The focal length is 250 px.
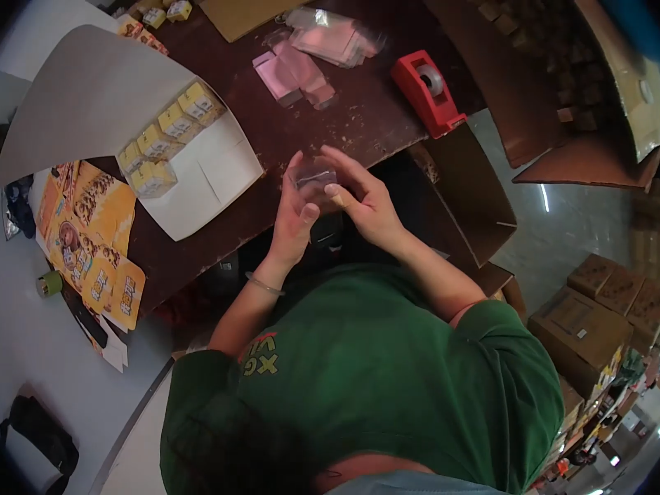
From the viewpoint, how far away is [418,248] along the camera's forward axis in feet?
1.107

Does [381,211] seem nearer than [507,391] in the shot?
No

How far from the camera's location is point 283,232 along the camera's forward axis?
32.9 cm

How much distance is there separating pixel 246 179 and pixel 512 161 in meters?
0.511

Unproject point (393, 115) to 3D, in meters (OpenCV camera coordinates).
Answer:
(0.110, -0.231, 0.392)

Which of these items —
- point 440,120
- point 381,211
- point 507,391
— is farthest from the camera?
point 440,120

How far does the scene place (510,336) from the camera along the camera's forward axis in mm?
219

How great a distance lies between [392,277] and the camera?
1.428 ft

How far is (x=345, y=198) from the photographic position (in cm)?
29.6

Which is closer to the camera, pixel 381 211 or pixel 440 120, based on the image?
pixel 381 211

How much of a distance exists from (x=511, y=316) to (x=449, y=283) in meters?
0.111

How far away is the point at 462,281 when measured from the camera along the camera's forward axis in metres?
0.362

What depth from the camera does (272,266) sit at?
0.337 metres

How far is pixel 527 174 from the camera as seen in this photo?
40.9cm

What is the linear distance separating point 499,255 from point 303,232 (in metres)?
1.314

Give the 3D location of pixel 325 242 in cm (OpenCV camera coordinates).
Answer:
(-0.6, -0.8, 40.5)

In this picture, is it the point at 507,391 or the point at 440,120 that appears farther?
the point at 440,120

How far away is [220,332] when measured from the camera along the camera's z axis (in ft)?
1.192

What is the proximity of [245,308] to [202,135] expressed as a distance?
1.031 ft

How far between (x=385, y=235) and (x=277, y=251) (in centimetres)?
14.1

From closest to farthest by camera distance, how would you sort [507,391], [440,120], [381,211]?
1. [507,391]
2. [381,211]
3. [440,120]

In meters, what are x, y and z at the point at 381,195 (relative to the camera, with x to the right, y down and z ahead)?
(0.062, -0.063, 0.301)

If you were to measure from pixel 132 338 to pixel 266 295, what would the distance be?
772mm
